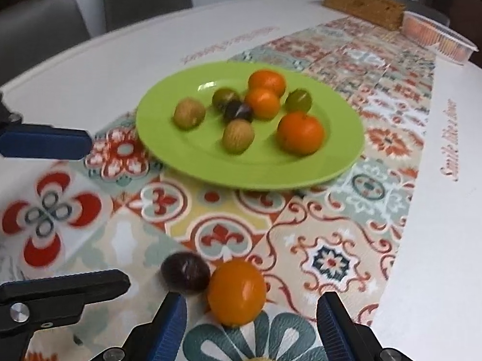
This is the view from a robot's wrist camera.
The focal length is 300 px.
[request] Relative to the smooth orange at [299, 132], does the large orange at [237, 287] belong to the background or the foreground of the shot?
1) the foreground 2) the background
[reply] 1
[request] Does the large orange at [237, 287] fall short of being as far from the camera as the smooth orange at [299, 132]?
1) no 2) yes
[reply] 2
